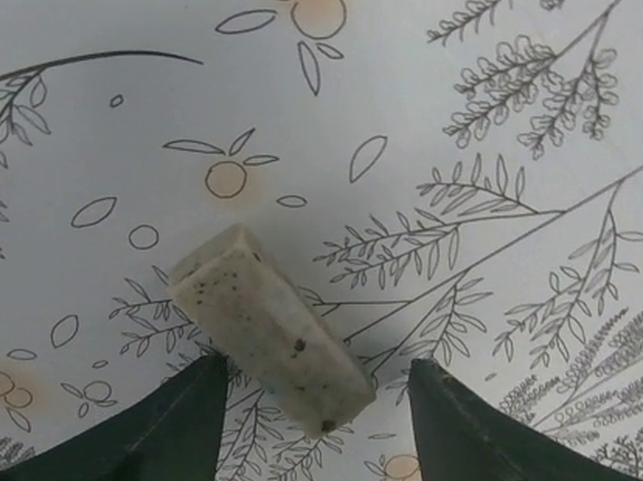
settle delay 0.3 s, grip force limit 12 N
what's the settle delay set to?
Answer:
0.3 s
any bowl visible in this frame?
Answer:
No, there's no bowl in view.
open gripper how much for the speckled tan block located at 272,325 (inches)?
Answer:
0.8
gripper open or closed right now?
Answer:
The gripper is open.
How long does the speckled tan block located at 272,325 measure from end to end (inches)?
Answer:
2.1
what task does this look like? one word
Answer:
Grasping
